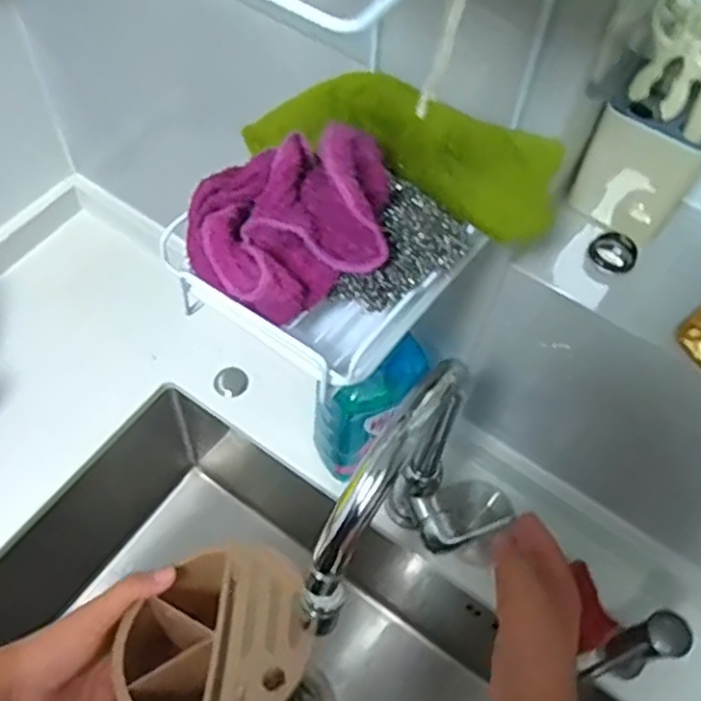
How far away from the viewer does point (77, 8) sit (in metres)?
0.750

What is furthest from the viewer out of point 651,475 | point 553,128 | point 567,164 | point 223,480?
point 223,480

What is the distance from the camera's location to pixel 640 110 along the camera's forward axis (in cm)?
49.3

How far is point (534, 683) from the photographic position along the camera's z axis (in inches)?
18.58

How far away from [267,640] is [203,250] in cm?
25.9

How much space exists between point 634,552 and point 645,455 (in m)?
0.210

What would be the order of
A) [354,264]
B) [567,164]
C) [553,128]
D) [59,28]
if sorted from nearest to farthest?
[354,264] < [553,128] < [567,164] < [59,28]

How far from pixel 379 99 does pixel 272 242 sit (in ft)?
0.421

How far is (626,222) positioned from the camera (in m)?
0.562

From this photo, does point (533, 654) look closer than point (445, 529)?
Yes

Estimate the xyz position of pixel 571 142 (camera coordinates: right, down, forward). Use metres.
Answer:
(0.164, -0.154, 0.535)

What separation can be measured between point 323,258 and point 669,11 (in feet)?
0.889

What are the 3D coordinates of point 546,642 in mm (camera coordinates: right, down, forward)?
(134, 200, 492)

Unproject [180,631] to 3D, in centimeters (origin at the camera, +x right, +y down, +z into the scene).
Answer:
(-12.5, 20.6, 52.8)

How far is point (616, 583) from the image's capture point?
28.33 inches

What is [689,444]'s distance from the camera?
0.893m

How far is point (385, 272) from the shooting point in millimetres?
415

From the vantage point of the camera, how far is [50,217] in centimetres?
88.5

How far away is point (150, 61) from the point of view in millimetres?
822

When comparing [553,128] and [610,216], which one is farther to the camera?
[610,216]

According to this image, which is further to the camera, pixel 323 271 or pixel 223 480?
pixel 223 480

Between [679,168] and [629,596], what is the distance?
42.5 cm

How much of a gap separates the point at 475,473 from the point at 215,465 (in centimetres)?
39.2
